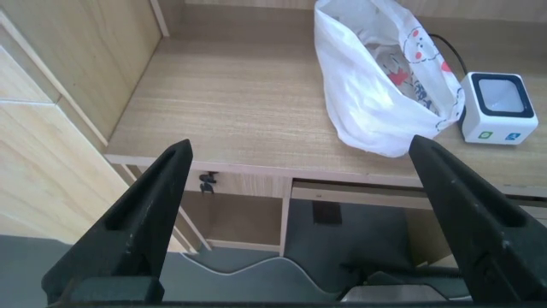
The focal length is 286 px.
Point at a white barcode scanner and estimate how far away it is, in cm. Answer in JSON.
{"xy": [500, 108], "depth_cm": 45.6}
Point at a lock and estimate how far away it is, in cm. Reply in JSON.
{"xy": [205, 182], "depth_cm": 50.8}
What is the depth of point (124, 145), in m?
0.477
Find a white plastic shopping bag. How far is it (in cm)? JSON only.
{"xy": [376, 86], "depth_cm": 39.8}
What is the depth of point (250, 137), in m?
0.488
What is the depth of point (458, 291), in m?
1.035
